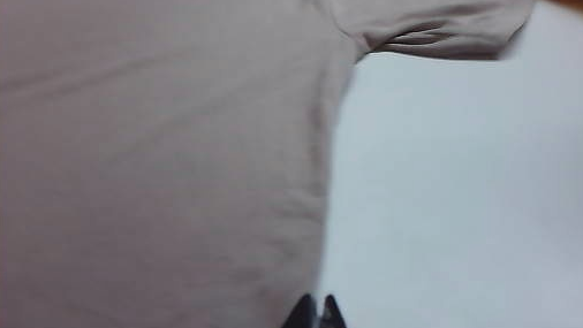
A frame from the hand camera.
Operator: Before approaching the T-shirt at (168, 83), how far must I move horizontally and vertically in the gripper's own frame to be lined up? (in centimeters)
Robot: 14.8 centimeters to the left, then 11.7 centimeters down
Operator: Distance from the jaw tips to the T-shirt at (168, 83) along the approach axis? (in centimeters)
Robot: 29.1 centimeters
